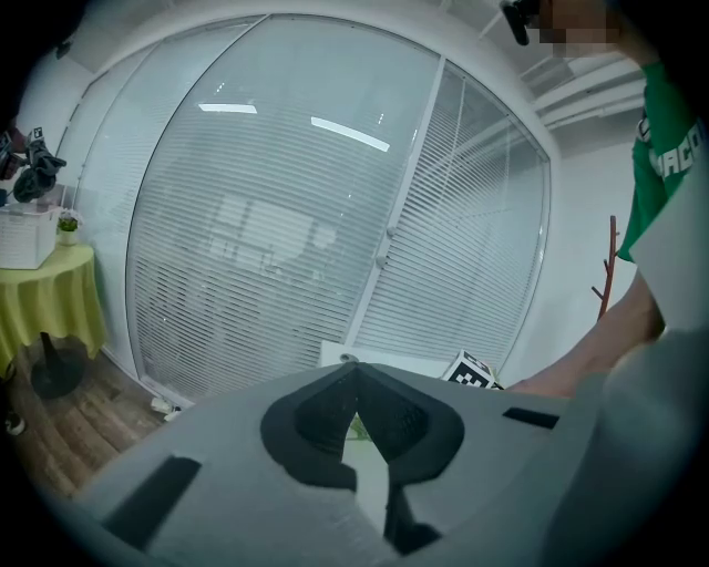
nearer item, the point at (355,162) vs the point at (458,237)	the point at (355,162)
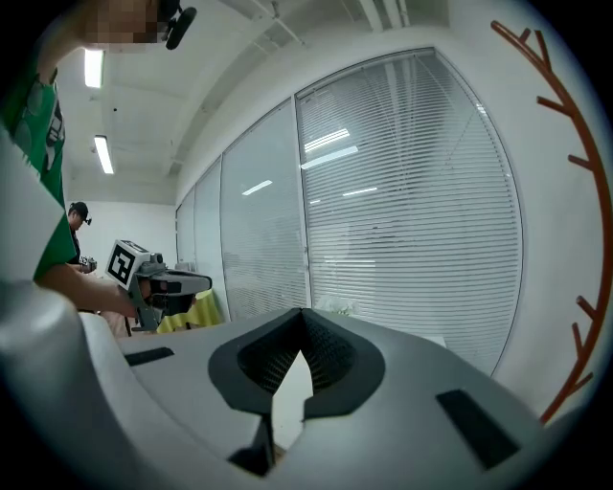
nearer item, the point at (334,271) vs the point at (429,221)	the point at (429,221)
